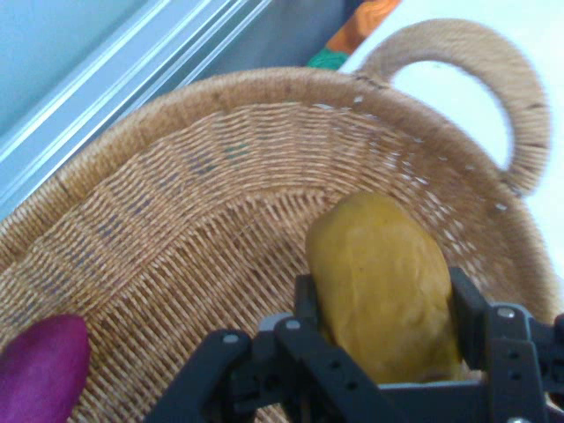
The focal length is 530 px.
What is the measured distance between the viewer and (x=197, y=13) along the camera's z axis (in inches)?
18.44

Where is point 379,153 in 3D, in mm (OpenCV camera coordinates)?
(57, -34, 317)

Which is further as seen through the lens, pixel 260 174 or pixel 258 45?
pixel 258 45

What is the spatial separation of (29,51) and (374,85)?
0.276m

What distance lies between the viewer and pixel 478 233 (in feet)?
0.946

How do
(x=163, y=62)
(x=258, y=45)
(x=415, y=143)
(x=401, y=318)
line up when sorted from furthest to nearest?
(x=258, y=45) → (x=163, y=62) → (x=415, y=143) → (x=401, y=318)

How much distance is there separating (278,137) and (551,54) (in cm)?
20.0

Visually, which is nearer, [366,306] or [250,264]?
[366,306]

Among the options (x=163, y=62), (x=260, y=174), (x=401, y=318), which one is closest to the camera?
(x=401, y=318)

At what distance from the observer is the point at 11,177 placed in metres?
0.406

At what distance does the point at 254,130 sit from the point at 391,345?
0.634ft

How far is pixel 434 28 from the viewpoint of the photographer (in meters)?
0.250

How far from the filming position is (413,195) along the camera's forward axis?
31.8cm

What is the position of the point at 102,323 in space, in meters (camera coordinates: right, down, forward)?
(-0.106, 0.067, 0.316)

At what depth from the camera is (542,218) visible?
0.327m

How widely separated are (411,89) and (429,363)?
0.820ft

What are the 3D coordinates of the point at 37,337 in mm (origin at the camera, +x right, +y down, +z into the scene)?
(-130, 68, 286)

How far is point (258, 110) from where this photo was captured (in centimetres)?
31.1

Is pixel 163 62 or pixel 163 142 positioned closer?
pixel 163 142

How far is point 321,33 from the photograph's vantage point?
81.8 cm

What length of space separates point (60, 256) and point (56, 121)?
0.167 m

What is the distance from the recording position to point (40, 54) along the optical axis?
1.366 ft

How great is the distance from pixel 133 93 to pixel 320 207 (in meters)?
0.208
